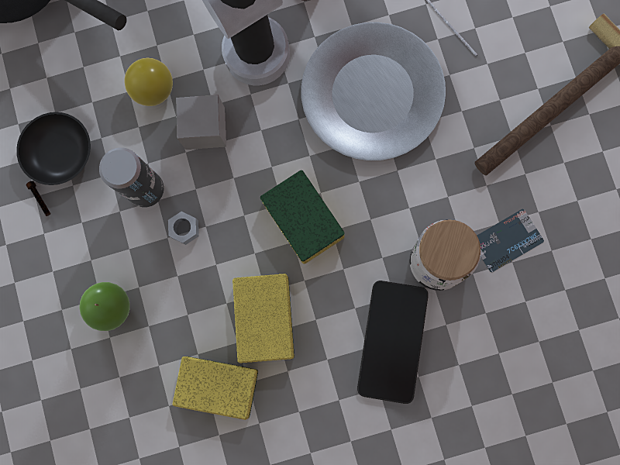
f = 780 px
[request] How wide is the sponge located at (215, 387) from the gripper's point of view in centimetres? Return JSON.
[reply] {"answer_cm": 6.6}
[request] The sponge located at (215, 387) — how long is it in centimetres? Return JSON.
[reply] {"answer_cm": 10.4}
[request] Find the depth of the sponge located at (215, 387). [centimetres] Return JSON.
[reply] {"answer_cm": 104.0}
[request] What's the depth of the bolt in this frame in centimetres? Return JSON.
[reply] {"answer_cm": 111.0}
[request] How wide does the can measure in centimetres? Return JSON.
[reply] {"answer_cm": 5.0}
